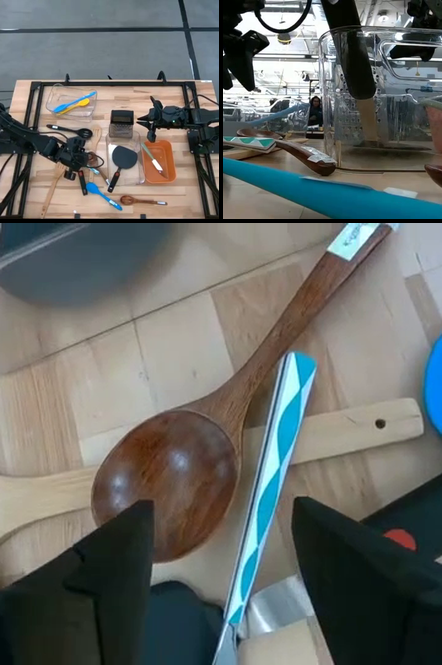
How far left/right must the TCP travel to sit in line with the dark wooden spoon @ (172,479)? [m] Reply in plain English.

Roughly 0.018 m to the left for the dark wooden spoon @ (172,479).

